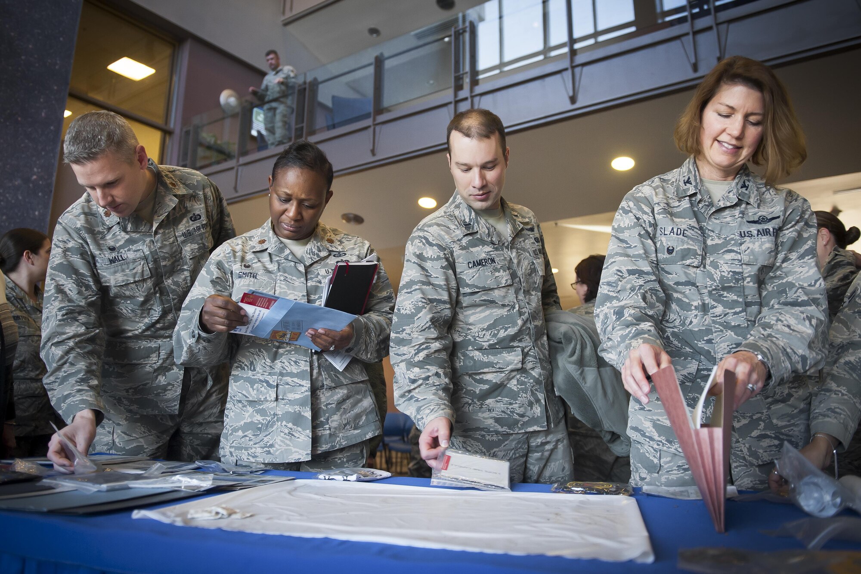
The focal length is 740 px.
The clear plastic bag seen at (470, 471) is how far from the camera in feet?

4.3

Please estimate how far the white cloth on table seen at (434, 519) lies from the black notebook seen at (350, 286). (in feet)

3.0

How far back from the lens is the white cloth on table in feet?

3.3

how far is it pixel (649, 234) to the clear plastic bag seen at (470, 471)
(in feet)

2.0

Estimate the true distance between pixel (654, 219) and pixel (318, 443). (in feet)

3.0

